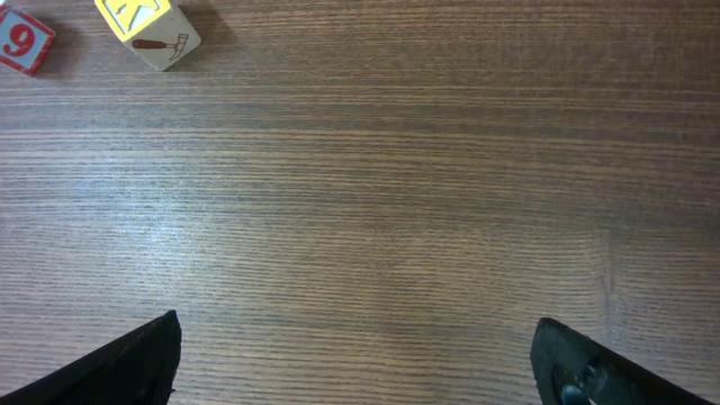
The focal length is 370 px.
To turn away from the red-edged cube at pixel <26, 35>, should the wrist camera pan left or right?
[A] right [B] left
A
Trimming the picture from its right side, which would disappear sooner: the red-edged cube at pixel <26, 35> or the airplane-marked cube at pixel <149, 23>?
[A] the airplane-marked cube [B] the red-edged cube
A
